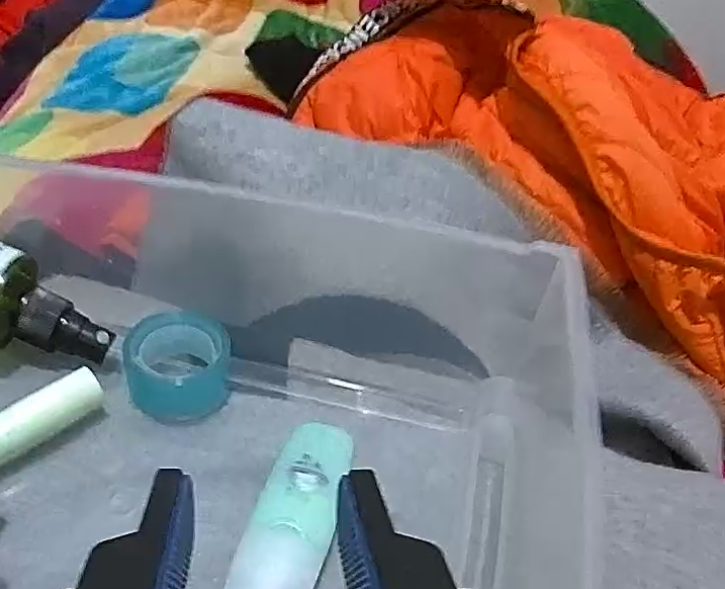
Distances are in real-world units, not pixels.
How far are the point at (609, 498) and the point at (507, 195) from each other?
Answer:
19.7 centimeters
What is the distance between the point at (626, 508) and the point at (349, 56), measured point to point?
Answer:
36.1 centimeters
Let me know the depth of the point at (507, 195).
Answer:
35.2 centimeters
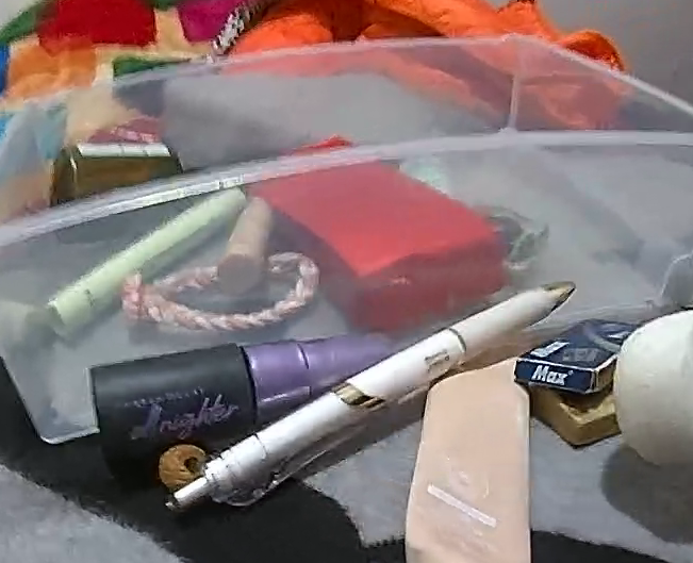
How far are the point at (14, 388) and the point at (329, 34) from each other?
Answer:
44.4 centimeters
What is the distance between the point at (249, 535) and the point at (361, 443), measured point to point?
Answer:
4.4 centimeters
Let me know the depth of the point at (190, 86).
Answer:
29.6 centimeters
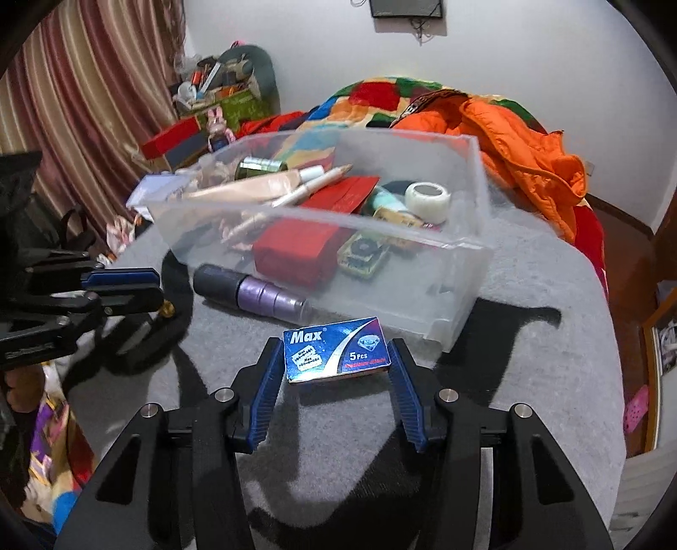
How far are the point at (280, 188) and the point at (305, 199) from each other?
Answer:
3.0 centimeters
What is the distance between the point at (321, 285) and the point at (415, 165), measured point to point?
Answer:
15.5 centimeters
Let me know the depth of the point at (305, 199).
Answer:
23.4 centimeters
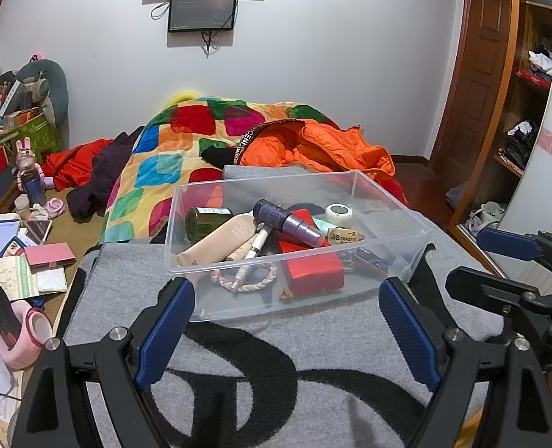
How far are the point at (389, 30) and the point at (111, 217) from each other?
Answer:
209.5 centimeters
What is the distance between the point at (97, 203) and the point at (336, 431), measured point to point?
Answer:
87.6 centimeters
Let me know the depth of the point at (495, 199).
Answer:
124.1 centimeters
